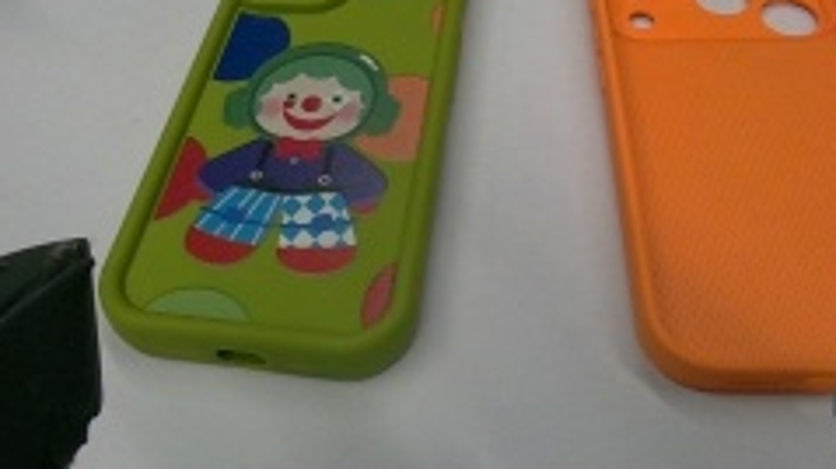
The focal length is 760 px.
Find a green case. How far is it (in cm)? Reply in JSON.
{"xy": [264, 264], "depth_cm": 17.9}
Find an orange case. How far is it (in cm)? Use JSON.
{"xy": [774, 162], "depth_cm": 19.4}
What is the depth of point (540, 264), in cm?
18.5
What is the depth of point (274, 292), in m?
0.174
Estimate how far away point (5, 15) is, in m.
0.263
